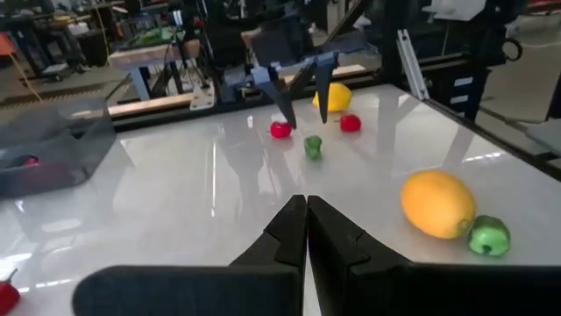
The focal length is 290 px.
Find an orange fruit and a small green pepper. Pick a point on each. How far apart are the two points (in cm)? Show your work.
Orange fruit: at (436, 197), depth ≈ 24.8 cm
Small green pepper: at (312, 141), depth ≈ 40.0 cm
Difference in the image plane ≈ 11.0 cm
Depth difference = 40.0 - 24.8 = 15.2 cm
Total distance = √(difference in the image plane² + depth difference²) = √(11.0² + 15.2²) = 18.8 cm
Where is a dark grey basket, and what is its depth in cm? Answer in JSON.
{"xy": [61, 143], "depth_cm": 38.9}
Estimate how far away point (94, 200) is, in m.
0.385
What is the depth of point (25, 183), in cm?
39.7
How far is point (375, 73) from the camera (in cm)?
61.7
